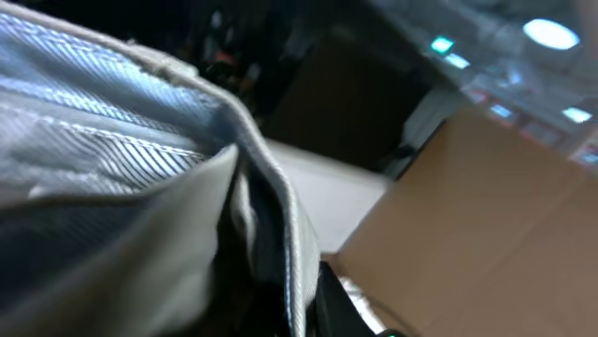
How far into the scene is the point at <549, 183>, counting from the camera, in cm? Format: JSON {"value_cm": 79.6}
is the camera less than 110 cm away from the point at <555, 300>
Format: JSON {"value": true}
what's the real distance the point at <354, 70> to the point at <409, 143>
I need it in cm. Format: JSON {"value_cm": 41.4}
